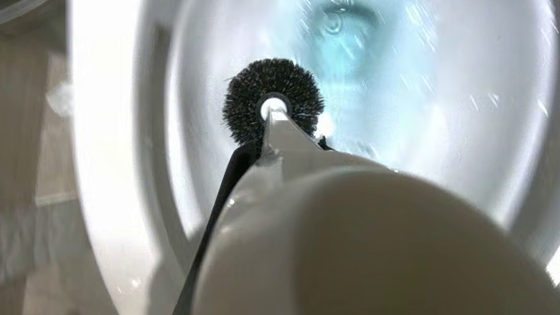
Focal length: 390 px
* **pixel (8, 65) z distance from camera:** 56.9 centimetres
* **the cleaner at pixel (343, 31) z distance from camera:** 41.5 centimetres
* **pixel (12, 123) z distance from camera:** 59.9 centimetres
